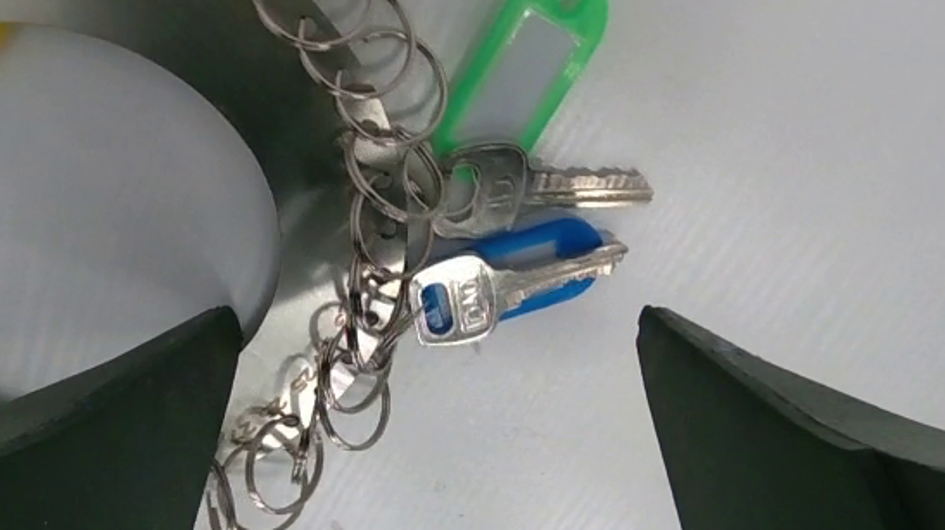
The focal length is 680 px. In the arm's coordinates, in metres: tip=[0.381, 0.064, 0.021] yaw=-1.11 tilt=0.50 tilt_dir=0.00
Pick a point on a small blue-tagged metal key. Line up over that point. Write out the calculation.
Small blue-tagged metal key: at (467, 292)
Where the gripper would land: (433, 316)
Offset right in the picture: about 0.007 m
Offset up in the picture: about 0.004 m
Picture right, in the arm's axes = (cos(yaw), sin(yaw)) = (cos(-1.11), sin(-1.11)) = (0.445, -0.896)
Picture up, in the arm's axes = (-sin(yaw), cos(yaw)) = (0.896, 0.445)
Move = offset right * picture right + offset up * picture up = 0.007 * (0.445, -0.896) + 0.004 * (0.896, 0.445) = (0.007, -0.004) m
Target = tip + move = (0.381, 0.064) + (0.007, -0.004) = (0.388, 0.060) m
Distance to move = sqrt(0.007^2 + (-0.004)^2) = 0.008 m
Lined up already (within 0.02 m)? 0.008 < 0.02, so yes
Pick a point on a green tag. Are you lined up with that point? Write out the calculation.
Green tag: at (520, 71)
Where the gripper would land: (433, 316)
Offset right in the picture: about 0.019 m
Offset up in the picture: about 0.052 m
Picture right, in the arm's axes = (cos(yaw), sin(yaw)) = (cos(-1.11), sin(-1.11)) = (0.445, -0.896)
Picture up, in the arm's axes = (-sin(yaw), cos(yaw)) = (0.896, 0.445)
Move = offset right * picture right + offset up * picture up = 0.019 * (0.445, -0.896) + 0.052 * (0.896, 0.445) = (0.055, 0.006) m
Target = tip + move = (0.381, 0.064) + (0.055, 0.006) = (0.436, 0.070) m
Distance to move = sqrt(0.055^2 + 0.006^2) = 0.055 m
Lined up (within 0.02 m)? 0.055 >= 0.02, so no
